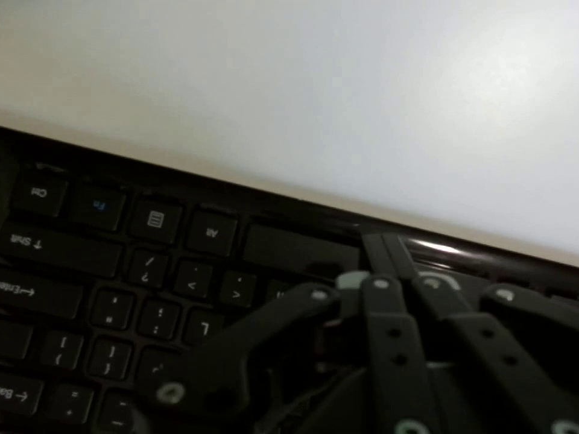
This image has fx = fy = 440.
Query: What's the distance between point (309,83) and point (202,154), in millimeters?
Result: 61 mm
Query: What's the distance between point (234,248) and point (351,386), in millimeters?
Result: 107 mm
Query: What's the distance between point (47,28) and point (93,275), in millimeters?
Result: 117 mm
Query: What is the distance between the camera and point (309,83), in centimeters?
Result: 21.3 cm
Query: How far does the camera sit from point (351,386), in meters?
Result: 0.089 m
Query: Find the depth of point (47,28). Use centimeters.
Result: 20.5 cm
